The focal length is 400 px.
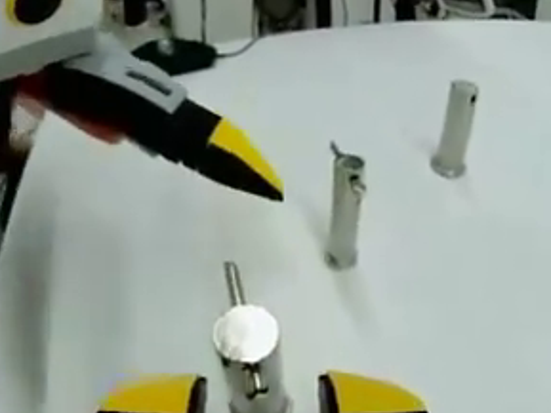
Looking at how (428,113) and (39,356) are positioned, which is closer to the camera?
(39,356)

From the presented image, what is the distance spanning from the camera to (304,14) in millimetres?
2067

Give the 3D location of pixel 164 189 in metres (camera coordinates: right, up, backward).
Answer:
(-0.075, 0.012, -0.267)

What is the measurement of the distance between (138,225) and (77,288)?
0.186 ft

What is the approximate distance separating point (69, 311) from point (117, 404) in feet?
0.421

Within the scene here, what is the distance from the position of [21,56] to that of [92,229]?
0.126 meters

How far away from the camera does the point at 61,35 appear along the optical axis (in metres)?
0.151

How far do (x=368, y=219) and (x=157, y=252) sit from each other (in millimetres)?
125

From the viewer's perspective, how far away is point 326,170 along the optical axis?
27.4cm

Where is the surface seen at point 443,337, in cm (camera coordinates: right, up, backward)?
(8.0, -6.2, -17.2)

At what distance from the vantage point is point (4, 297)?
19.6 cm

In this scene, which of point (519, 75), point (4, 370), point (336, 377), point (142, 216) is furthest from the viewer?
point (519, 75)

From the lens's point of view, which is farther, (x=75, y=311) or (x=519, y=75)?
(x=519, y=75)

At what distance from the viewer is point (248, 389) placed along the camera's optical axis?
11.1 centimetres

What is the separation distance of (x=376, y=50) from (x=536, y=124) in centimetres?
21.4

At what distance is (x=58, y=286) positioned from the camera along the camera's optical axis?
0.670 ft

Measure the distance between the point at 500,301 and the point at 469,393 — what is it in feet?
0.186

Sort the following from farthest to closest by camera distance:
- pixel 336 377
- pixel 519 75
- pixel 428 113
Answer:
1. pixel 519 75
2. pixel 428 113
3. pixel 336 377

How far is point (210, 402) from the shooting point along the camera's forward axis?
0.155 metres

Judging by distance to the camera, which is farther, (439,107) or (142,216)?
(439,107)

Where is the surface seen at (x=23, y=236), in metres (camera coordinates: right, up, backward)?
(-0.170, -0.022, -0.236)

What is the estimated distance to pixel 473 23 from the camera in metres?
0.562

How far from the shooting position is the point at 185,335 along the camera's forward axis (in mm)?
181
